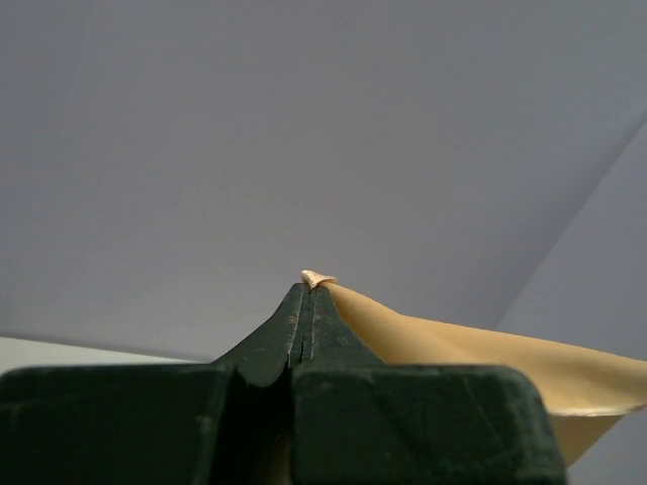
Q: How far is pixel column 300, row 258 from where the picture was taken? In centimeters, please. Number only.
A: 83.0
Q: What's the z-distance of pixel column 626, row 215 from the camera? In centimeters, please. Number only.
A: 85.4
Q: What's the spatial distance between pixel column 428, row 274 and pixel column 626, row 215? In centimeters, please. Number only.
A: 44.3
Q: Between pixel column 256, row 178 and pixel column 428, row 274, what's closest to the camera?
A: pixel column 256, row 178
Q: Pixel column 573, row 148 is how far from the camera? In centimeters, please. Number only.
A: 80.8
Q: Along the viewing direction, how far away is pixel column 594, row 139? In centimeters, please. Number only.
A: 80.8
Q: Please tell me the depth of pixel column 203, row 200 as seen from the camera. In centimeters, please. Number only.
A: 70.8
